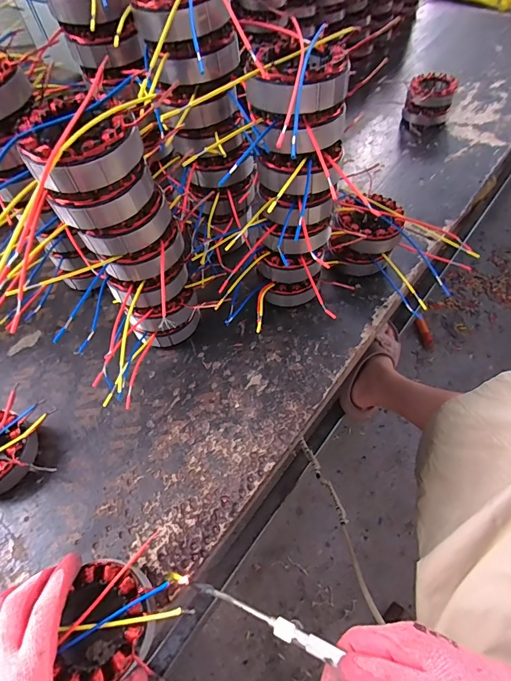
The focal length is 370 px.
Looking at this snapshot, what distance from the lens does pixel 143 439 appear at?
0.411 meters

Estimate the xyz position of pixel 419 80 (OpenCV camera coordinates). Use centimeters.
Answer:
(31.3, -49.5, 71.3)

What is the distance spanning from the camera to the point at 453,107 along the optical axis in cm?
75.5

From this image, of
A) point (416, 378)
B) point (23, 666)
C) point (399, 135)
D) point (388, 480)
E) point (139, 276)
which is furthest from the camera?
point (416, 378)

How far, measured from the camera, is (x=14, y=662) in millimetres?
244

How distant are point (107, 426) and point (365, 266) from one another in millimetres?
378

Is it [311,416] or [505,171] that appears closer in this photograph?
[311,416]

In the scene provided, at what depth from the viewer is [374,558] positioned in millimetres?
801

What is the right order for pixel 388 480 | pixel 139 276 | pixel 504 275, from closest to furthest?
pixel 139 276 < pixel 388 480 < pixel 504 275

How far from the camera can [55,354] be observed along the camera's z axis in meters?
0.483

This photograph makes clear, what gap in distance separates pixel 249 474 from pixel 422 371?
795mm

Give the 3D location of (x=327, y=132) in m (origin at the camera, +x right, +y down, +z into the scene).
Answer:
(0.067, -0.193, 0.347)

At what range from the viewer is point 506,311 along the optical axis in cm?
109.9

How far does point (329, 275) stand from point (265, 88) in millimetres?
260

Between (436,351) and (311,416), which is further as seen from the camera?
(436,351)

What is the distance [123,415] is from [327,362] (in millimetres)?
247

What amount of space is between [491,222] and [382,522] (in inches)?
41.70

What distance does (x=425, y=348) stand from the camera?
1057 millimetres

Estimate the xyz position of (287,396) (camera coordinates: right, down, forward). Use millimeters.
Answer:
(36, 65, 429)

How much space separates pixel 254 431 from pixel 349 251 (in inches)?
10.38

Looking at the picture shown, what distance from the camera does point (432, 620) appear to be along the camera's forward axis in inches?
16.63

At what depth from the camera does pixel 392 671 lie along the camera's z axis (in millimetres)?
242
